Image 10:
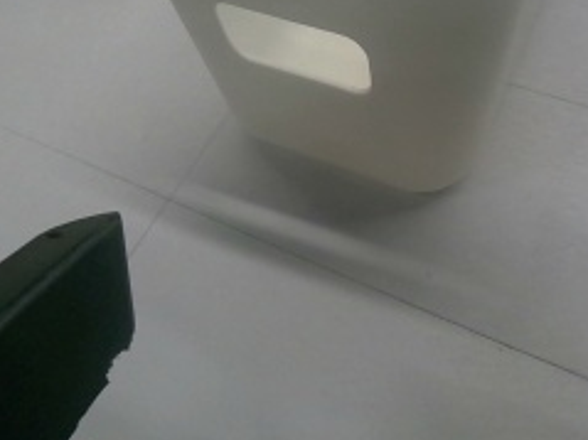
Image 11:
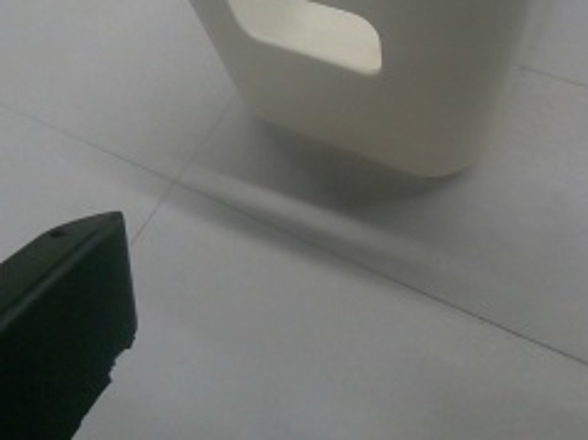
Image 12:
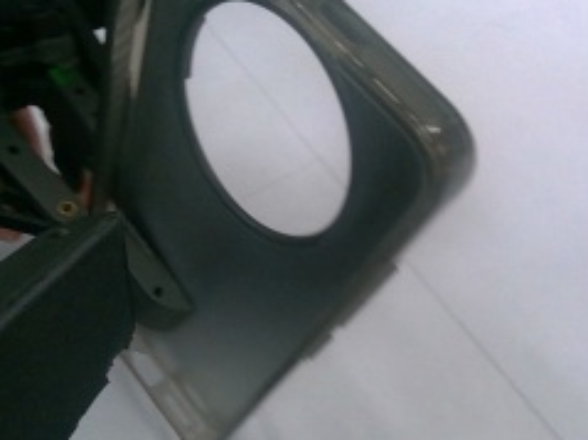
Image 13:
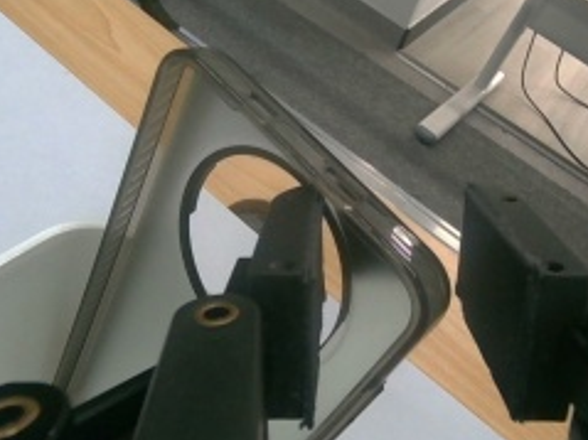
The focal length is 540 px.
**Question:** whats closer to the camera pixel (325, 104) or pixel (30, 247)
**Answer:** Pixel (30, 247)

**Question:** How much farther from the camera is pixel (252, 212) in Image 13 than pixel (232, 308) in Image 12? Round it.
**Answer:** 17 centimeters

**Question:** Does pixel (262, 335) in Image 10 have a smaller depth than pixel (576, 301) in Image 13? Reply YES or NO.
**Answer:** NO

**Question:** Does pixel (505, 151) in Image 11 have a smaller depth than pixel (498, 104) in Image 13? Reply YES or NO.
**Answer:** YES

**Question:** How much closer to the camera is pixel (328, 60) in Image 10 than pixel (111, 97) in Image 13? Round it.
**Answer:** 15 centimeters

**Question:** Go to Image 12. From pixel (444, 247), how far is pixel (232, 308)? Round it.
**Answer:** 15 centimeters

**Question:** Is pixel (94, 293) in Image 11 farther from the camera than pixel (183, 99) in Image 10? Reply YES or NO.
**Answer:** NO

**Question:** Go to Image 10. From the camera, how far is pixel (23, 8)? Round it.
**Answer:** 26 centimeters

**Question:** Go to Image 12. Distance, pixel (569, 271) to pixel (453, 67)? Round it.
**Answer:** 16 centimeters

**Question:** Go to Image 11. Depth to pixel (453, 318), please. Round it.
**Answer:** 16 centimeters

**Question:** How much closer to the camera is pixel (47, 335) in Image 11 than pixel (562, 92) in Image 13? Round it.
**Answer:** 170 centimeters

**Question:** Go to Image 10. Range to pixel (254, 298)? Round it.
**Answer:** 17 centimeters

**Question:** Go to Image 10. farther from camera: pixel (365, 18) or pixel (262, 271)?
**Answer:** Pixel (262, 271)

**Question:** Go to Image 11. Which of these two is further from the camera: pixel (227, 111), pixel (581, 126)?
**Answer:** Pixel (227, 111)

